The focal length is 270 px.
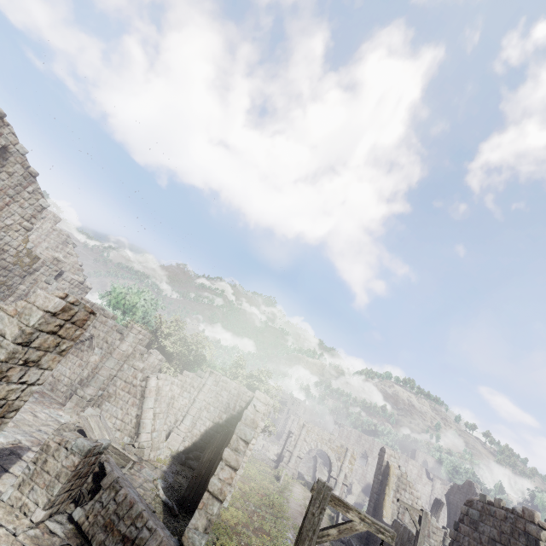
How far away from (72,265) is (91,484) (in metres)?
23.5

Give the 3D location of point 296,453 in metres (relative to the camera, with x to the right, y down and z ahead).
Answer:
(2.80, 21.56, 32.62)

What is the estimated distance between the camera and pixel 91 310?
20.2 feet

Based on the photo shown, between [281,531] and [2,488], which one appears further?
[281,531]

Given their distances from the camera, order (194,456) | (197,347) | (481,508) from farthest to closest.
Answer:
(197,347), (194,456), (481,508)

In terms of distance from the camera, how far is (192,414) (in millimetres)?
21203

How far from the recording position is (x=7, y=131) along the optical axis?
15859 mm

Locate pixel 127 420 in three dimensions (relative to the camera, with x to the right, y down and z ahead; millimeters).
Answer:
(-9066, 9172, 17016)

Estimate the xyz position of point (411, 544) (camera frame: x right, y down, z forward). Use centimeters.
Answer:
(847, 1661, 1669)

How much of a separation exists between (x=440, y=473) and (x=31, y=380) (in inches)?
4068

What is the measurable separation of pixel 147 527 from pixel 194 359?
22618 millimetres

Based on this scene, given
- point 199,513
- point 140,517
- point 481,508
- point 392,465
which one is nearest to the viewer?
point 140,517

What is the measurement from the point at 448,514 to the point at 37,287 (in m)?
44.2

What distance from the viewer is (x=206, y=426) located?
21312 millimetres

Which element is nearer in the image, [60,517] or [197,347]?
[60,517]

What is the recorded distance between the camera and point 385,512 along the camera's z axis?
21672mm

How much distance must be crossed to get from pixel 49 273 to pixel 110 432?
14.2 metres

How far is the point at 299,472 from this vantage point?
130 feet

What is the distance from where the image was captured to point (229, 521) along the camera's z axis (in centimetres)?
1362

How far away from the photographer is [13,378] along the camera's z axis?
16.6 feet

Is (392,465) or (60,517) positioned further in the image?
(392,465)

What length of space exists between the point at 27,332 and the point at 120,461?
40.2ft

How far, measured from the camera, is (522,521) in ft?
36.6
